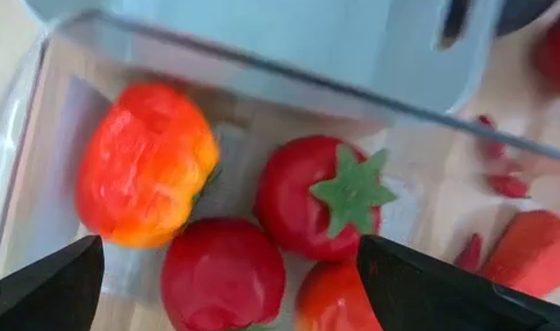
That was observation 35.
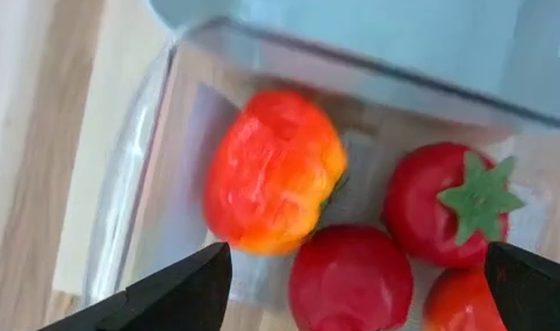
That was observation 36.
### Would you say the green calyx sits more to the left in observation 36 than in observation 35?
no

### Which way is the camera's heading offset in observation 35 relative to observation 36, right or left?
right

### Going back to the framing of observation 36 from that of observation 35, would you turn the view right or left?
left

